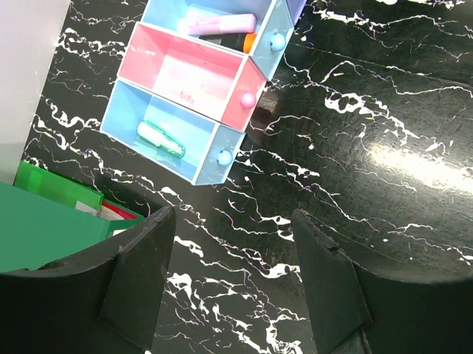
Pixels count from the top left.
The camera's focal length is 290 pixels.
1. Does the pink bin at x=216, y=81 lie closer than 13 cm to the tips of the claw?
No.
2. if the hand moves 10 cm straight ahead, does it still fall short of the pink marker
Yes.
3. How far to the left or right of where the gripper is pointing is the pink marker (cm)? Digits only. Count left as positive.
1.1
